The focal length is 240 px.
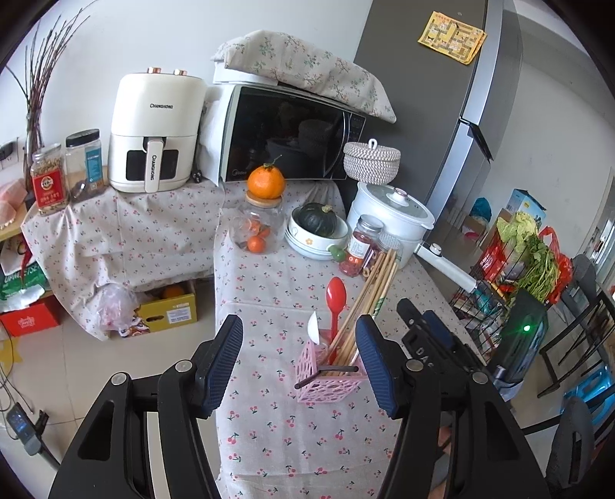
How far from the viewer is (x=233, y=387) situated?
0.300 meters

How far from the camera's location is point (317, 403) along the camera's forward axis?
1.023 feet

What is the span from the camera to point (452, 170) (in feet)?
2.132

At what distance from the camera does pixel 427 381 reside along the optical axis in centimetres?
6.4

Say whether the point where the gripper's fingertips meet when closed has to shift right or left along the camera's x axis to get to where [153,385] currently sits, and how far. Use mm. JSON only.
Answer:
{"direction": "left", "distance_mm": 53}

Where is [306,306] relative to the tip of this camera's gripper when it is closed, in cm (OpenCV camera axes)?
(1.2, 6.0, 33.6)

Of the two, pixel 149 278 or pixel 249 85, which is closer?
pixel 249 85

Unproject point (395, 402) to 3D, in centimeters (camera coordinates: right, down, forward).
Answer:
(3.0, 4.5, 6.0)

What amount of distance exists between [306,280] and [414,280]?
1.130ft

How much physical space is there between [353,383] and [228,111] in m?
0.590

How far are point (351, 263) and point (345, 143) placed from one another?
0.381m

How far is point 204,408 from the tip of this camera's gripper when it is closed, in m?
0.078

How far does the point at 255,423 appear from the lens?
26.3 cm

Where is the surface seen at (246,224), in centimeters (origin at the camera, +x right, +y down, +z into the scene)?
(-12.0, -7.6, 51.0)

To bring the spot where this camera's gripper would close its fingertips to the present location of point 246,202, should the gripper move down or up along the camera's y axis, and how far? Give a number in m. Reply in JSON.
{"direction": "up", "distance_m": 0.162}

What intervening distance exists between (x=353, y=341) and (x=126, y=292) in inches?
20.67

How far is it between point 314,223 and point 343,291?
0.300 meters

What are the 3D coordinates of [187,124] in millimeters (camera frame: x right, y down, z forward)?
(-267, -318, 447)

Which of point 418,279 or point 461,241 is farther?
point 461,241

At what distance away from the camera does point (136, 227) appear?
1.554 ft

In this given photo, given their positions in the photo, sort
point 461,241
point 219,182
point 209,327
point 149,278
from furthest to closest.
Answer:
point 461,241 → point 209,327 → point 219,182 → point 149,278

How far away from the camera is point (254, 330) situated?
389mm

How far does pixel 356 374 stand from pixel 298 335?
150mm

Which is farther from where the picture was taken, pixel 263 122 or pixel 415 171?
pixel 415 171

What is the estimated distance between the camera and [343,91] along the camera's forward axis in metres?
0.529

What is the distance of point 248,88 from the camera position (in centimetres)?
40.8

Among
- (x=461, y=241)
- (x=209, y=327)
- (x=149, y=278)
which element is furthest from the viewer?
(x=461, y=241)
